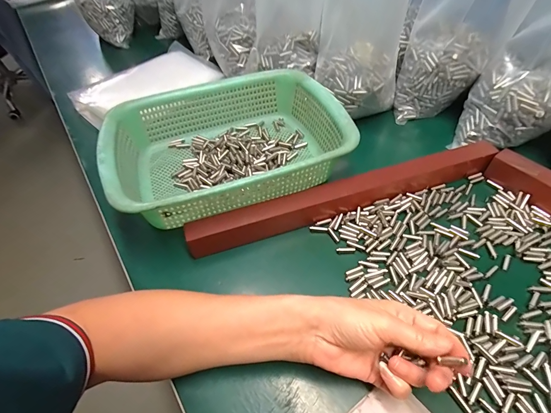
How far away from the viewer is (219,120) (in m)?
0.489

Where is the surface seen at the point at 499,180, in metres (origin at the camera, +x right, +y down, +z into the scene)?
(0.287, -0.033, 0.395)

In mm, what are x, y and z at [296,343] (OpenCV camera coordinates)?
(17, 109, 246)

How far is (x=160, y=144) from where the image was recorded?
46.8cm

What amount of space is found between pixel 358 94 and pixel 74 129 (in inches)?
18.28

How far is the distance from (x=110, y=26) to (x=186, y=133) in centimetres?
41.8

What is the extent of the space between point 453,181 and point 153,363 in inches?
15.86

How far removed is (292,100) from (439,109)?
0.237 meters

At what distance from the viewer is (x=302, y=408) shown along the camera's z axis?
259mm

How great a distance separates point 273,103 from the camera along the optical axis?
498 millimetres

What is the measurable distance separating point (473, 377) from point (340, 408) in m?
0.117

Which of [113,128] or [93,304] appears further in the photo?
[113,128]

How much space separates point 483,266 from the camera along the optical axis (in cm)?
32.7

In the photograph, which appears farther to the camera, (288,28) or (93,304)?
(288,28)

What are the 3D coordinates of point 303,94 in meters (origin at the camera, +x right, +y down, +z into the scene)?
(0.042, -0.166, 0.460)

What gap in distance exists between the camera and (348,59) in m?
0.459

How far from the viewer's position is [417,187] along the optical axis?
398 millimetres

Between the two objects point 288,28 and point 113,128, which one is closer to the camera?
point 113,128

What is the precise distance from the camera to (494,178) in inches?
15.69

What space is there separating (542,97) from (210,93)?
17.09 inches

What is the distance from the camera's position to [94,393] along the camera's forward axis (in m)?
0.366

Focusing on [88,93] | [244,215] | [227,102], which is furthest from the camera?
[88,93]

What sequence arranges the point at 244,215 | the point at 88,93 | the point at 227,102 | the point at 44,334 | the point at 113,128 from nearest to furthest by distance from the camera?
the point at 44,334, the point at 244,215, the point at 113,128, the point at 227,102, the point at 88,93
